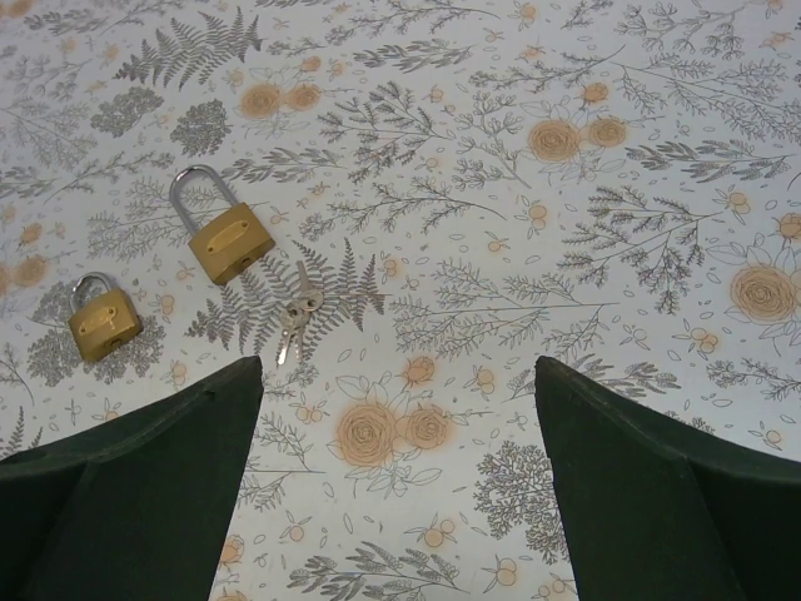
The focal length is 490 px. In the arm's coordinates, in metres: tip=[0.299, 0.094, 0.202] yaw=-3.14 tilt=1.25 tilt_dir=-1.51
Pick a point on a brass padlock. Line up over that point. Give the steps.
Brass padlock: pixel (234, 241)
Going straight down, the gripper lands at: (447, 437)
Error right in the image ≈ -0.159 m
Error up in the image ≈ 0.148 m
Image right, in the arm's axes = (cos(yaw), sin(yaw)) = (cos(-3.14), sin(-3.14)) = (-1.000, -0.002)
Image up, in the arm's axes = (-sin(yaw), cos(yaw)) = (0.002, -1.000)
Move = error right × image right + error up × image up = -0.159 × (-1.000, -0.002) + 0.148 × (0.002, -1.000) = (0.159, -0.148) m
Target = tip + move = (0.299, 0.094) + (0.159, -0.148) = (0.458, -0.054) m
Length of the move = √(0.159² + (-0.148)²) = 0.217 m
Lined up to begin with (within 0.02 m)? 0.217 ≥ 0.02, so no
